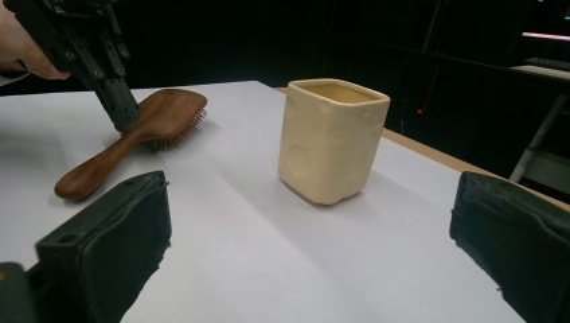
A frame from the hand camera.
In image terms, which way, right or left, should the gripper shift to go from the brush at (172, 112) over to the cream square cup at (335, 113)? Right.
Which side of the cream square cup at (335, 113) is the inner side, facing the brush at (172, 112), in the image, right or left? Left.
